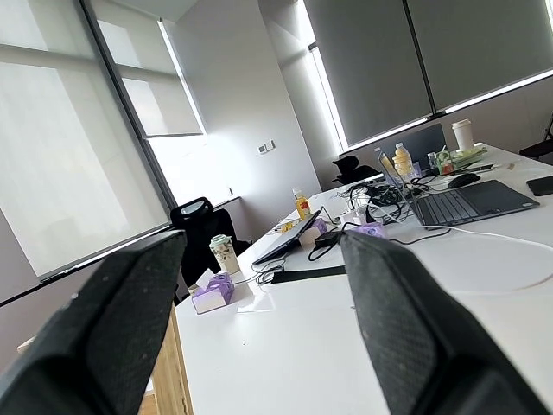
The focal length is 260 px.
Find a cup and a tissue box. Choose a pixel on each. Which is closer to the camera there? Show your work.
Cup: pixel (221, 246), depth ≈ 97.5 cm
Tissue box: pixel (212, 297), depth ≈ 75.2 cm
Compare the depths: 75.2 < 97.5
Closer to the camera: tissue box
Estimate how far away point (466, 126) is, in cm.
140.0
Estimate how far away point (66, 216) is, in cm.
155.8
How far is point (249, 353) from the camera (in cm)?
50.5
